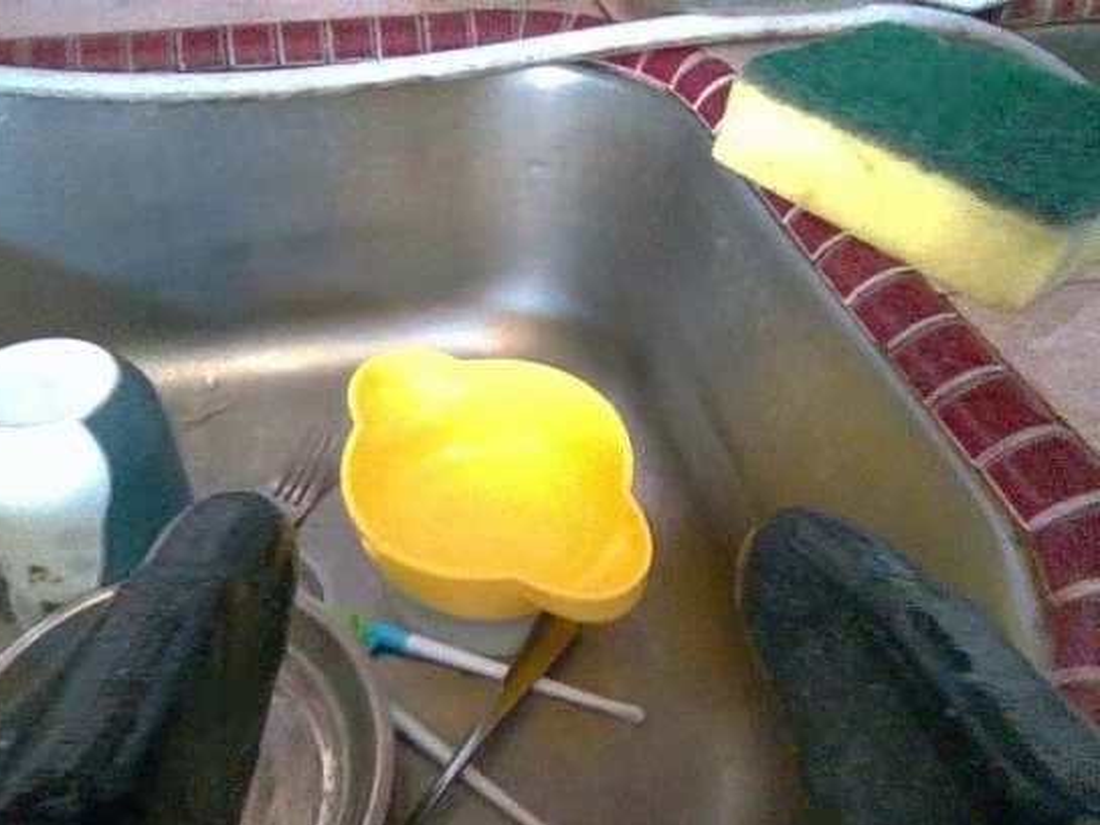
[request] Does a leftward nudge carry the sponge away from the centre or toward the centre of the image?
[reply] Toward the centre
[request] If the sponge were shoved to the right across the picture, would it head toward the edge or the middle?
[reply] The edge
